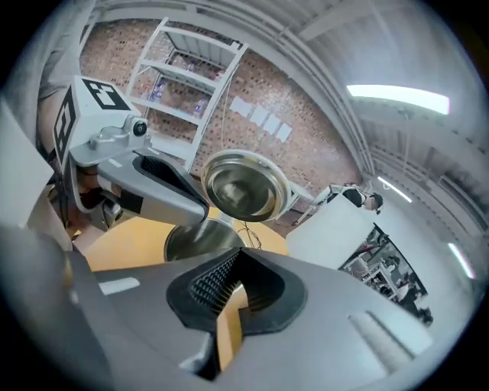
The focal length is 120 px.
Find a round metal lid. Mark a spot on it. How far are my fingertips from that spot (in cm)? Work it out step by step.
Where the fingertips would meet: at (235, 247), depth ≈ 10.7 cm
Round metal lid: at (245, 185), depth ≈ 15.2 cm
Ahead = object depth - fingertip depth = 15.2 - 10.7 = 4.5 cm
Right of the fingertips ≈ 1.1 cm
Down from the fingertips ≈ -6.3 cm
Total distance = sqrt(ahead^2 + right^2 + down^2) = sqrt(4.5^2 + 1.1^2 + (-6.3)^2) = 7.8 cm
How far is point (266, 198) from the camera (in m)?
0.153
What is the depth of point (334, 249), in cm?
18.3
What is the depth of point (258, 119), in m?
1.769
